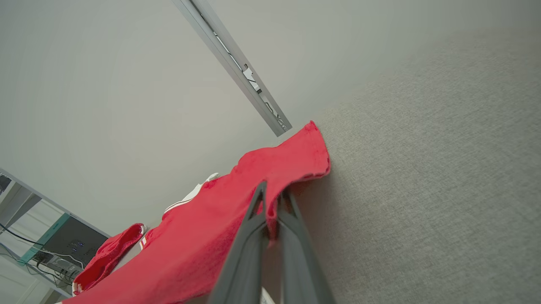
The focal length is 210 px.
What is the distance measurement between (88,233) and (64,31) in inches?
63.05

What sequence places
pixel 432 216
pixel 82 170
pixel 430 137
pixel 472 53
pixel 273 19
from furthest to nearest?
pixel 82 170 → pixel 273 19 → pixel 472 53 → pixel 430 137 → pixel 432 216

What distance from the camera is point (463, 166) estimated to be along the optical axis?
0.17 metres

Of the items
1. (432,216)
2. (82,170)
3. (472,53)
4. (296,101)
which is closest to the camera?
(432,216)

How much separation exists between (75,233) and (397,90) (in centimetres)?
210.6

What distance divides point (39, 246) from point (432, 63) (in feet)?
6.78

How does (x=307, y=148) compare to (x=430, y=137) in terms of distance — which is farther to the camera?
(x=307, y=148)

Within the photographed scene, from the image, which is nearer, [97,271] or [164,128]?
[97,271]

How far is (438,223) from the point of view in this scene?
0.15 meters

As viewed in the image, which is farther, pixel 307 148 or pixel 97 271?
pixel 97 271

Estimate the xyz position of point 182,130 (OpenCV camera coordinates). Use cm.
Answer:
(-31.1, -13.5, 73.7)

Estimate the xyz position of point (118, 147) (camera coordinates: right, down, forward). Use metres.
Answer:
(-0.559, -0.079, 0.762)

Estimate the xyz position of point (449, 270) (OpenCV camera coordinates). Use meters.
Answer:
(0.115, 0.066, 0.129)

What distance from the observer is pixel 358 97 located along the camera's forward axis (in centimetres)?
36.3

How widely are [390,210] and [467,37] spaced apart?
33.4cm

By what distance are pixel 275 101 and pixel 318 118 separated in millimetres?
337

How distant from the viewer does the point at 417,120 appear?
23.3 cm

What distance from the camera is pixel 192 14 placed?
567mm

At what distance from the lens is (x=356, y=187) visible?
0.21 m

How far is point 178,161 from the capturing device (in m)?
0.80

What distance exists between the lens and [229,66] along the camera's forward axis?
2.098 ft

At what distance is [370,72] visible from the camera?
65.1cm

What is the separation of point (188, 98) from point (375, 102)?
22.85 inches
